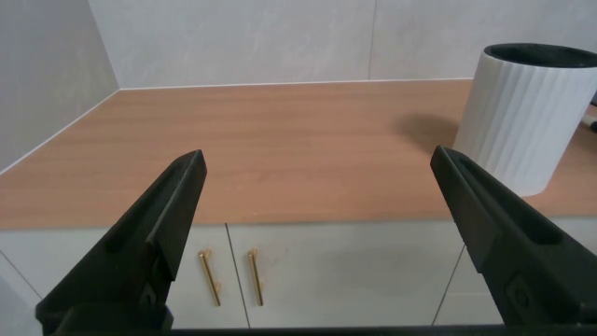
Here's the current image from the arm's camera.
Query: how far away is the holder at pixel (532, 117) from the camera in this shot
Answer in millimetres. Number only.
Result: 407
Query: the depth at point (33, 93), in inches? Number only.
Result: 25.1
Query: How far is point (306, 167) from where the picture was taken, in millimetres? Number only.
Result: 553
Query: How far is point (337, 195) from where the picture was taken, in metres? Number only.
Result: 0.485
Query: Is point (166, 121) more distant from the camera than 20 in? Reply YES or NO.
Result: YES.
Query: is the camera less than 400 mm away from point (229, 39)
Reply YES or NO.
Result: NO.
